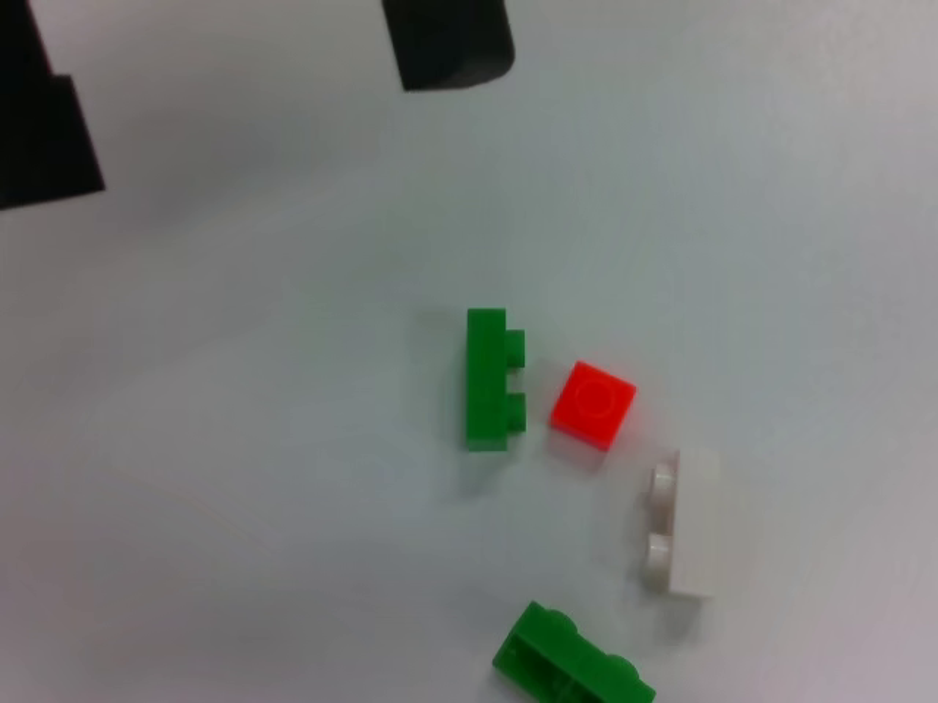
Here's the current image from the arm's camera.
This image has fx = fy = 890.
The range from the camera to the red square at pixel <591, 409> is twenty-one centimetres.
